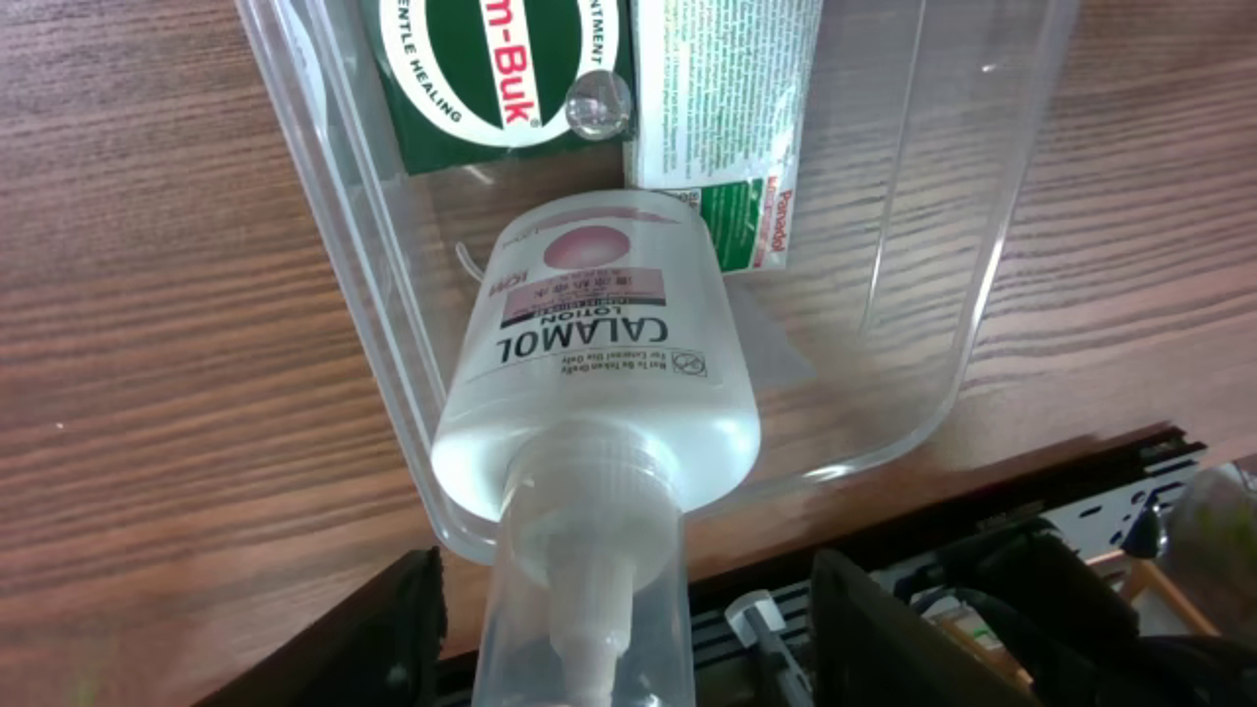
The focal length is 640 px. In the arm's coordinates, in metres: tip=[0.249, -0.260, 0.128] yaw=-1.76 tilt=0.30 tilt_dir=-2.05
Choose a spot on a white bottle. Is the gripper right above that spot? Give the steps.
White bottle: pixel (600, 429)
Going straight down, the gripper lands at: (623, 580)
Offset right in the picture ≈ 0.002 m
Offset up in the picture ≈ 0.011 m
Picture right, in the arm's axes = (cos(yaw), sin(yaw)) = (cos(-1.76), sin(-1.76)) = (-0.188, -0.982)
Picture up, in the arm's axes = (-sin(yaw), cos(yaw)) = (0.982, -0.188)
Move = offset right × picture right + offset up × picture up = 0.002 × (-0.188, -0.982) + 0.011 × (0.982, -0.188) = (0.010, -0.004) m
Target = tip + move = (0.249, -0.260) + (0.010, -0.004) = (0.259, -0.264) m
Distance to move = √(0.010² + (-0.004)²) = 0.011 m
Lined up (within 0.02 m)? 0.011 < 0.02, so yes
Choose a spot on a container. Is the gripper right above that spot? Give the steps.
Container: pixel (931, 67)
Going straight down, the gripper lands at: (623, 580)
Offset right in the picture ≈ 0.150 m
Offset up in the picture ≈ 0.051 m
Picture right, in the arm's axes = (cos(yaw), sin(yaw)) = (cos(-1.76), sin(-1.76)) = (-0.188, -0.982)
Picture up, in the arm's axes = (-sin(yaw), cos(yaw)) = (0.982, -0.188)
Move = offset right × picture right + offset up × picture up = 0.150 × (-0.188, -0.982) + 0.051 × (0.982, -0.188) = (0.022, -0.157) m
Target = tip + move = (0.249, -0.260) + (0.022, -0.157) = (0.271, -0.417) m
Distance to move = √(0.022² + (-0.157)²) = 0.159 m
Lined up (within 0.02 m)? 0.159 ≥ 0.02, so no
